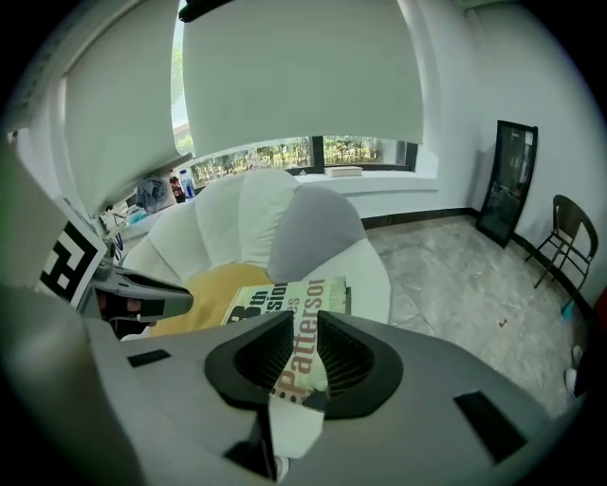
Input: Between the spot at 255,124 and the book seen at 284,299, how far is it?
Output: roughly 974 millimeters
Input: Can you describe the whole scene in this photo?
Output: A gripper is in the foreground with a printed book at its jaws, in front of a padded sofa in pale and grey tones with a yellow seat area. Behind the sofa are windows with pale blinds mostly lowered and some greenery outside. To the right, a chair and a tall dark-framed panel stand by a white wall.
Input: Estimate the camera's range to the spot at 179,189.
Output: roughly 732 millimeters
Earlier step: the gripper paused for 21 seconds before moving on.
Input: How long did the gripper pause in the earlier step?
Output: It paused for 21 seconds.
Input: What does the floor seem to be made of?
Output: It seems to be made of grey stone or marble-look tiles.
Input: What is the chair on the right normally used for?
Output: It is normally used for sitting on.
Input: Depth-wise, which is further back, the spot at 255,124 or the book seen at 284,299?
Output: the spot at 255,124
